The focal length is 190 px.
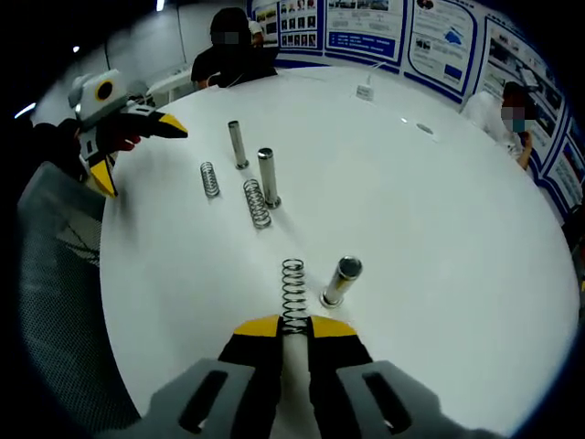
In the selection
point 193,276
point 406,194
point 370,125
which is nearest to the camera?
point 193,276

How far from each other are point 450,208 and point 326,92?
39.9cm

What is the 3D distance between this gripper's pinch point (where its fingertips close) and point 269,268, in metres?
0.042

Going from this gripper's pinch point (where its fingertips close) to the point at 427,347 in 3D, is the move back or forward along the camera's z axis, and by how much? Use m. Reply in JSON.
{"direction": "back", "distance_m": 0.026}

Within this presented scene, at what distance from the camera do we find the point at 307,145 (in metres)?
0.239

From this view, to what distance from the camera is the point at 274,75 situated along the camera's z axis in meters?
0.562

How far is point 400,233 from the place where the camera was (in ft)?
0.520

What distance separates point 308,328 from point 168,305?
11.2cm

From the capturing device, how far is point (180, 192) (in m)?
0.194

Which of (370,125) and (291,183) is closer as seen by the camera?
(291,183)

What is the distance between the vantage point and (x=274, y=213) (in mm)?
173

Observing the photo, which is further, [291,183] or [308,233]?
[291,183]

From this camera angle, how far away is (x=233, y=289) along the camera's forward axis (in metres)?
0.133

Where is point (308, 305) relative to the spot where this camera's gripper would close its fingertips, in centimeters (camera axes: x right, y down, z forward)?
(0.5, -0.7, 0.1)

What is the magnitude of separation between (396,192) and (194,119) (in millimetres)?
410

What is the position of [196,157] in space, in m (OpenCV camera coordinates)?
(-0.139, -0.096, 0.234)

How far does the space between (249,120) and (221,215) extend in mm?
215

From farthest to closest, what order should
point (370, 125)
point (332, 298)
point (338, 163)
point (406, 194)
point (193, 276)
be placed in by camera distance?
point (370, 125)
point (338, 163)
point (406, 194)
point (193, 276)
point (332, 298)

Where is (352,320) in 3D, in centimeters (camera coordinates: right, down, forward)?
(3.9, 6.5, 11.8)

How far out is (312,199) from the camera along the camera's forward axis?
182 mm

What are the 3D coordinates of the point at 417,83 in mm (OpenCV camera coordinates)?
(1242, -1461, 1270)

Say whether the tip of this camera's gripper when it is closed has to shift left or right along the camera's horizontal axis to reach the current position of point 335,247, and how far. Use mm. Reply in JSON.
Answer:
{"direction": "right", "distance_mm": 27}

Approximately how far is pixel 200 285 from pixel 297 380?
0.099 m

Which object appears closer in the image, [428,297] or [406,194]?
[428,297]

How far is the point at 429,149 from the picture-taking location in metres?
0.253

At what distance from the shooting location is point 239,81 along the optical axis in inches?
19.82

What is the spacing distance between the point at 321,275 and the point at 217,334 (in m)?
0.088
